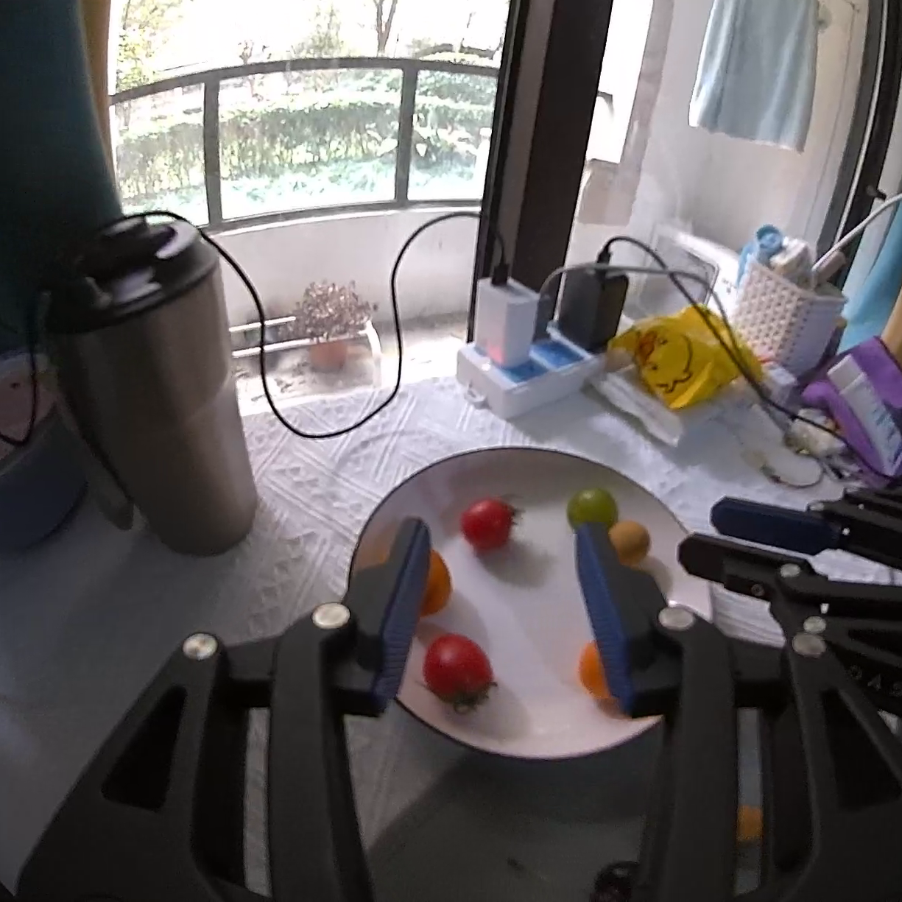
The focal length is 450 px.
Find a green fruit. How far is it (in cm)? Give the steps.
Location: (590, 504)
Edges: (567, 508), (617, 507)
Span in pixels = sqrt((617 - 567)^2 + (508 - 507)^2) = 50 px
Real span ≈ 2.8 cm
Depth = focal length * real span / span in pixels = 450 * 2.8 / 50 = 25.2 cm
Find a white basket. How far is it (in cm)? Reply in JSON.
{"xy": [786, 322], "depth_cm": 37.2}
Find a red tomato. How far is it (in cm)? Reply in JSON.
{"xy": [459, 674], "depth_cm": 15.7}
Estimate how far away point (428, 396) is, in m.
0.350
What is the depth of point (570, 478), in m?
0.268
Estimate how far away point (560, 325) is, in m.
0.388
